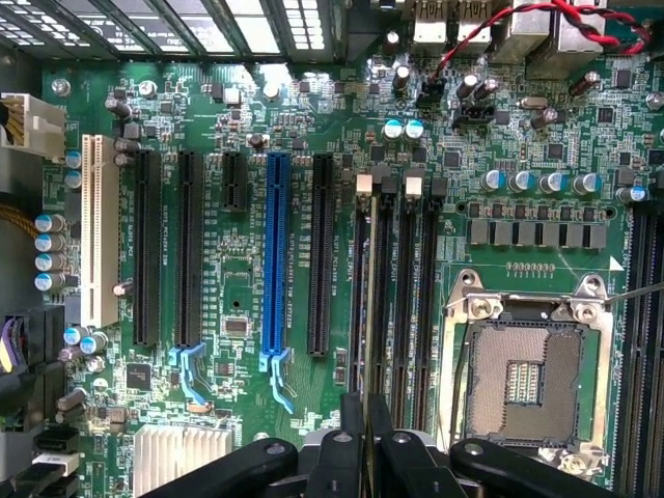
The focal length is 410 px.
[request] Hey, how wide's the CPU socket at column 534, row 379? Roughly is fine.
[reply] Approx. 0.05 m
